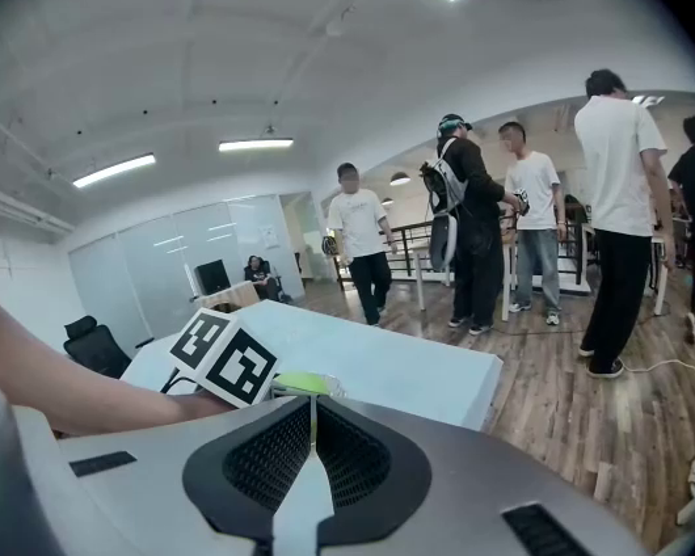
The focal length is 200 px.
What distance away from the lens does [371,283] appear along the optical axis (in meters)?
2.013

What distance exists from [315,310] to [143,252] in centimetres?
313.3

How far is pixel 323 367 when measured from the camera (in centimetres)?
39.6

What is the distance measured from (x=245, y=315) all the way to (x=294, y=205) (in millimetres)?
4253

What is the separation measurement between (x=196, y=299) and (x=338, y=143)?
369.6 centimetres

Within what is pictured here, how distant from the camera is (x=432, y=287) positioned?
2.846 metres

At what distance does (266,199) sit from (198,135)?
5.655ft

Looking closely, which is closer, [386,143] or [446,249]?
[446,249]

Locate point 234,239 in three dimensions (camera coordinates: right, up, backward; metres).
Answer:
(-2.054, 0.750, -3.262)

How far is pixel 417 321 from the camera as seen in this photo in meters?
1.963

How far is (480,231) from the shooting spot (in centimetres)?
128.9

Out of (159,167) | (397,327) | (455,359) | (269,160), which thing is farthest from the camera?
(269,160)

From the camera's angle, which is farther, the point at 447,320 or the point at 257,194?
the point at 257,194

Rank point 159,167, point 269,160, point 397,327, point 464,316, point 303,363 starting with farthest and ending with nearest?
point 269,160, point 159,167, point 397,327, point 464,316, point 303,363

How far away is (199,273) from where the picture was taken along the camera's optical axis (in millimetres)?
2358

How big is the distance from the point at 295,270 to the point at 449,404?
3931 mm

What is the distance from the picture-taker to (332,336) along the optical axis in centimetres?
53.8

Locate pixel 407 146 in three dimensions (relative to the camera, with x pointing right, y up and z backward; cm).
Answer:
(90.4, 192.3, -264.8)

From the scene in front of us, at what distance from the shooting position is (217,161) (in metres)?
2.955

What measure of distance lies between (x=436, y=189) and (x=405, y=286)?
6.498 feet

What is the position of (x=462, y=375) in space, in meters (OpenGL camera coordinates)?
(0.194, -0.155, -0.287)

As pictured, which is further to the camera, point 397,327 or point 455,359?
point 397,327

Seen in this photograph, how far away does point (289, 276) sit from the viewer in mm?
3880
